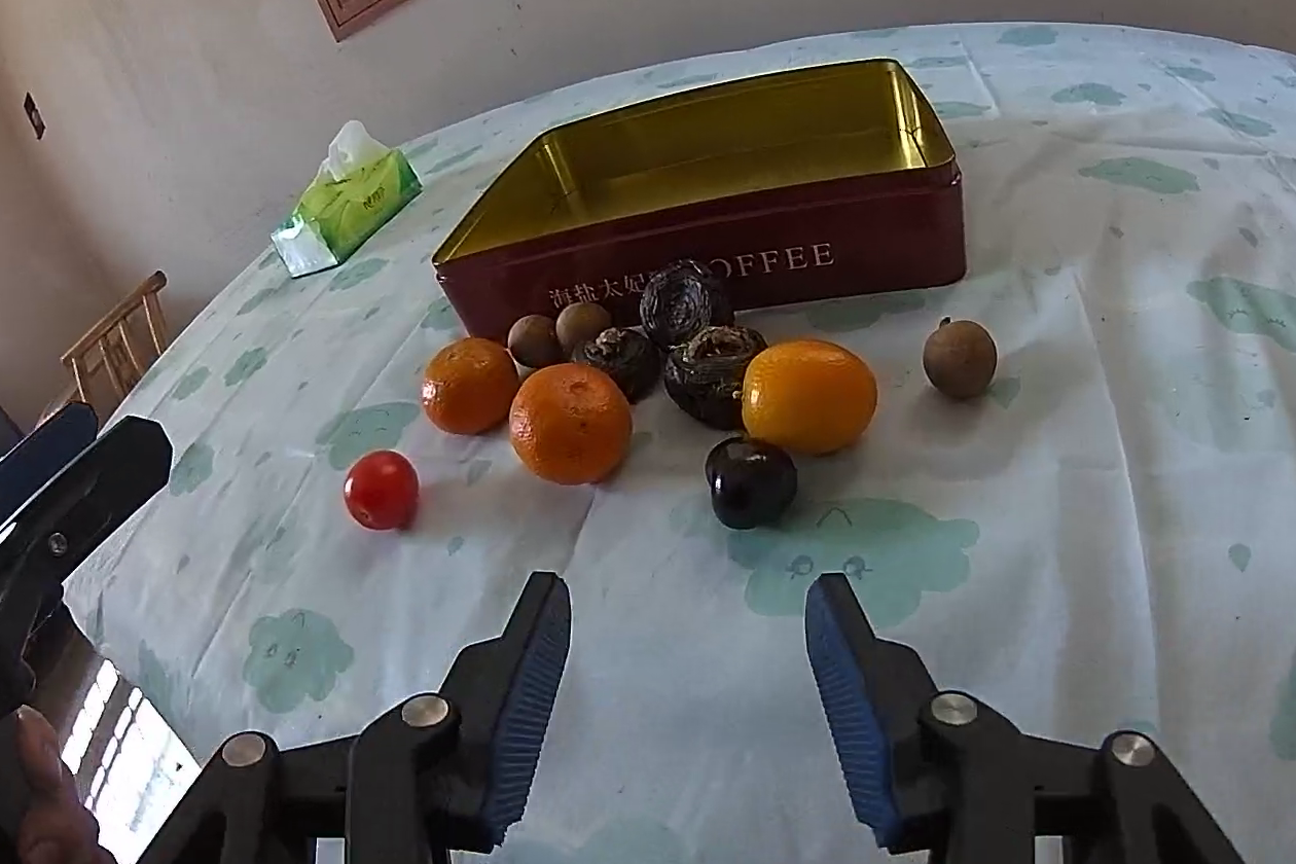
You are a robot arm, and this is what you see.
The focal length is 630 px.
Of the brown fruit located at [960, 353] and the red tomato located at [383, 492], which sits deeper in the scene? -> The red tomato.
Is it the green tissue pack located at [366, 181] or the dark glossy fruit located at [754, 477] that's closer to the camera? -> The dark glossy fruit.
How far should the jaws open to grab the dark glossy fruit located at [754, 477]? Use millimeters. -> Around 25 mm.
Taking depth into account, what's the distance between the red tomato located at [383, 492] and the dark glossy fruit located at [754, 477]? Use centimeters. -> Around 14.0 cm.
